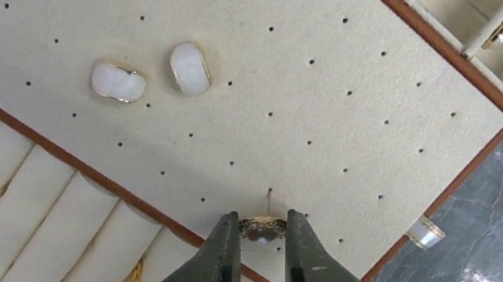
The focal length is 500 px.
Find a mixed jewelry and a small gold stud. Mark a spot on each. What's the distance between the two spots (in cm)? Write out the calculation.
Mixed jewelry: pixel (189, 68), depth ≈ 13.2 cm
Small gold stud: pixel (262, 229), depth ≈ 14.9 cm
Offset across the image ≈ 4.9 cm
Depth offset = 14.9 - 13.2 = 1.7 cm
Distance = √(offset across the image² + depth offset²) = √(4.9² + 1.7²) = 5.2 cm
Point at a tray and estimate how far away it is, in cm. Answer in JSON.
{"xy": [238, 48], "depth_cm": 13.6}
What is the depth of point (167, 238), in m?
0.154
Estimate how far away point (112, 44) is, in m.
0.133
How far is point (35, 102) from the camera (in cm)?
13.5
